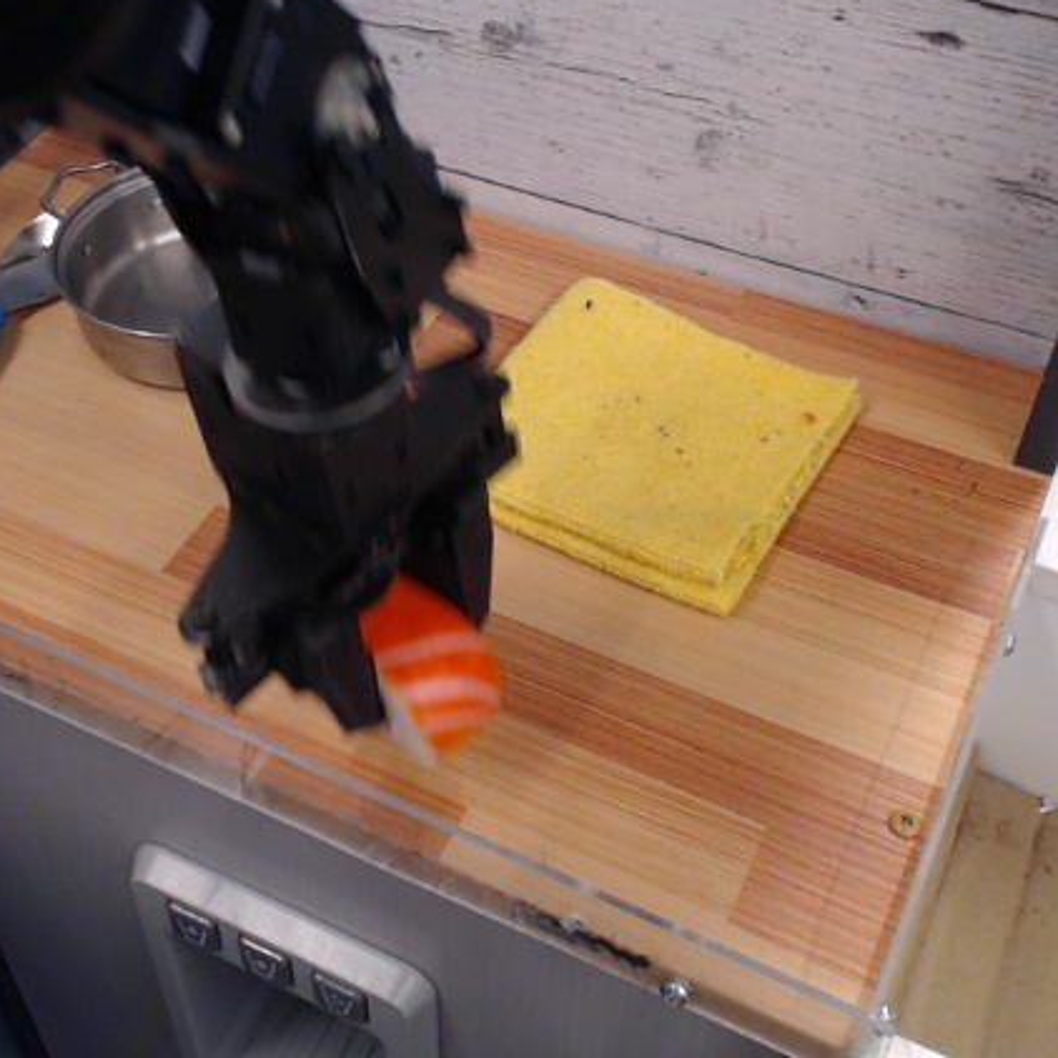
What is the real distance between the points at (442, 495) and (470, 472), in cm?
0.9
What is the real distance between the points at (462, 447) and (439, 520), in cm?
1.9
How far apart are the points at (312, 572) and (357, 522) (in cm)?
1.5
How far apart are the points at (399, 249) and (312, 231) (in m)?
0.017
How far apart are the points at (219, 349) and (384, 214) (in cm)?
5.1
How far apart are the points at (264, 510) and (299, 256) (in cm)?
8.3
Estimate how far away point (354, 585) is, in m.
0.366
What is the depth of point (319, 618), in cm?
35.0
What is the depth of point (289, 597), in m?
0.350
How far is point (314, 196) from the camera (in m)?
0.304
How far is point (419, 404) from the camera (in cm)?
37.2
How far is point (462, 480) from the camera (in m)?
0.373
